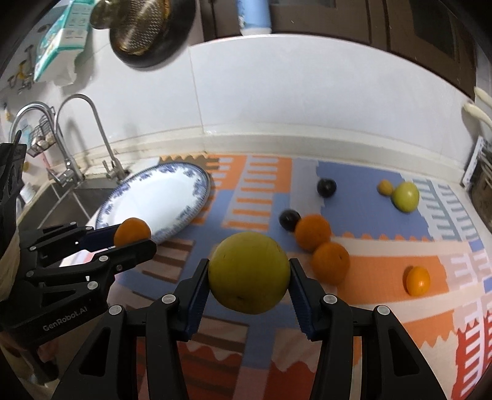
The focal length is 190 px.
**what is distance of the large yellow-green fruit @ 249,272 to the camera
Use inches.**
It's 3.6 in away.

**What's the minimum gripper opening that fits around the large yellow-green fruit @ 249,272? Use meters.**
About 0.045 m across.

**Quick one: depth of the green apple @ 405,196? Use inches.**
I'd say 8.5 in.

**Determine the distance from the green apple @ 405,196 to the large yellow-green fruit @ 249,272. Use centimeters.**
Best guess: 27.5 cm.

